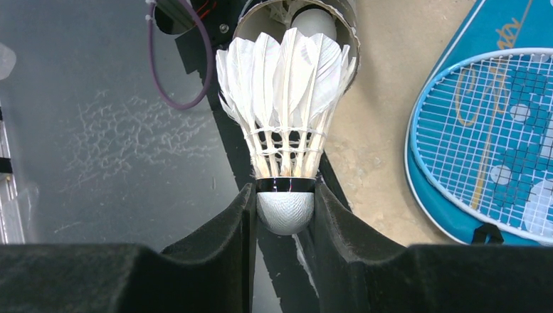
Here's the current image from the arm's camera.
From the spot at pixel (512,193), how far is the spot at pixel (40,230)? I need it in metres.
About 0.683m, straight-line.

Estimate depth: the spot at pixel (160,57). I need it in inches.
The spot at pixel (160,57) sits about 19.3in away.

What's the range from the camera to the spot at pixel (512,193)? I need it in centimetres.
About 30.7cm.

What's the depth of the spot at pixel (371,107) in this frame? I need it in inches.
About 15.0in from the camera.

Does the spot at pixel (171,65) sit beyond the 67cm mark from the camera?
nope

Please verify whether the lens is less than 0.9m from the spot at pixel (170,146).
yep

